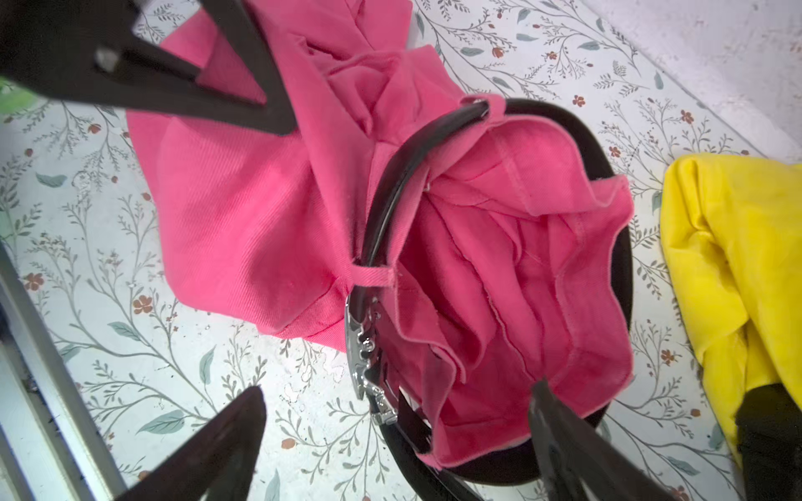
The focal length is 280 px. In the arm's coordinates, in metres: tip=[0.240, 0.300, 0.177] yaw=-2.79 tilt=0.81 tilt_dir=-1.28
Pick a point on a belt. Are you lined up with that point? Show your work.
Belt: pixel (508, 466)
Going straight down, the gripper lands at: (387, 373)
Offset right in the image: about 0.088 m
Offset up in the image: about -0.056 m
Image right, in the arm's axes = (cos(yaw), sin(yaw)) = (cos(-2.79), sin(-2.79)) = (-0.939, -0.344)
Image up, in the arm's axes = (-sin(yaw), cos(yaw)) = (0.344, -0.939)
Move = offset right * image right + offset up * image up = 0.088 * (-0.939, -0.344) + (-0.056) * (0.344, -0.939) = (-0.102, 0.022) m
Target = tip + move = (0.240, 0.300) + (-0.102, 0.022) = (0.138, 0.322) m
Distance to move = sqrt((-0.102)^2 + 0.022^2) = 0.104 m
Lined up (within 0.02 m)? 0.104 >= 0.02, so no
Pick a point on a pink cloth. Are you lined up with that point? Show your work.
Pink cloth: pixel (502, 307)
Going straight down, the gripper lands at: (387, 373)
Offset right in the image: about 0.097 m
Offset up in the image: about 0.052 m
Image right, in the arm's axes = (cos(yaw), sin(yaw)) = (cos(-2.79), sin(-2.79)) = (-0.939, -0.344)
Image up, in the arm's axes = (-sin(yaw), cos(yaw)) = (0.344, -0.939)
Move = offset right * image right + offset up * image up = 0.097 * (-0.939, -0.344) + 0.052 * (0.344, -0.939) = (-0.073, -0.082) m
Target = tip + move = (0.240, 0.300) + (-0.073, -0.082) = (0.167, 0.218) m
Distance to move = sqrt((-0.073)^2 + (-0.082)^2) = 0.110 m
Lined up (within 0.02 m)? 0.110 >= 0.02, so no
